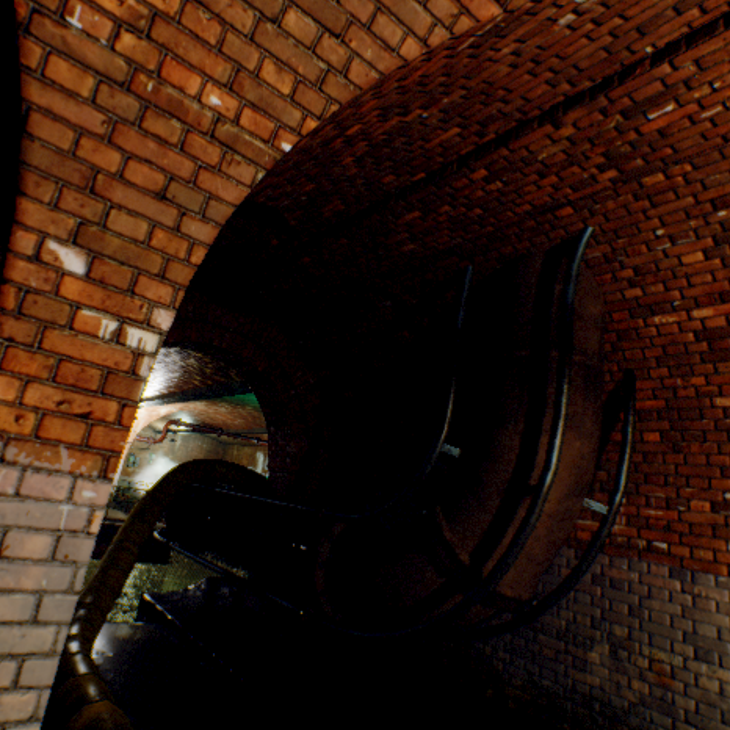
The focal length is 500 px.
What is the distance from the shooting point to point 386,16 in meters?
1.95

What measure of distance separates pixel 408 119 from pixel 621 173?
1533 millimetres

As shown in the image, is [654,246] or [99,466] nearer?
[99,466]

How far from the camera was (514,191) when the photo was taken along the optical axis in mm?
3842

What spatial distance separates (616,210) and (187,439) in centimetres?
3136

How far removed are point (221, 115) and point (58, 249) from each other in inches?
30.4

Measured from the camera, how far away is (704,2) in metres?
2.48

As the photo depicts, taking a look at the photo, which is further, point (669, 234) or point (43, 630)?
point (669, 234)

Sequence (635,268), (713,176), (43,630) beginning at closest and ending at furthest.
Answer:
1. (43,630)
2. (713,176)
3. (635,268)

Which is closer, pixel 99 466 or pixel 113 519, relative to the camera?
pixel 99 466

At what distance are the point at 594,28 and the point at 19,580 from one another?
132 inches

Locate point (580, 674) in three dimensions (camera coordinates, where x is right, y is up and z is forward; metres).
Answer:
(1.88, -2.75, 4.71)

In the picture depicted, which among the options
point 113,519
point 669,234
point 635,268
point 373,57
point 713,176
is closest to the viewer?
point 373,57

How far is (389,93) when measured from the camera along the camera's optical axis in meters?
2.48

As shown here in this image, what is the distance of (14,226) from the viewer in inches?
58.8

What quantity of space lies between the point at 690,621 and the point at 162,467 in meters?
30.6

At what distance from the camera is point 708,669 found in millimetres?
4100

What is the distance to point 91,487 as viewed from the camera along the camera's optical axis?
5.31 ft

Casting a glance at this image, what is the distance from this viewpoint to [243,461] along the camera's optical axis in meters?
30.7

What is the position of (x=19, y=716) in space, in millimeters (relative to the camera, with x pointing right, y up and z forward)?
(-1056, -1071, 1437)

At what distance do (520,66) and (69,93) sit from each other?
89.3 inches

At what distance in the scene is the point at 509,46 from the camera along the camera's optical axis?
2.51 m

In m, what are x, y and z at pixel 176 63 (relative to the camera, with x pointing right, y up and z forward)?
(-0.67, 1.06, 1.68)
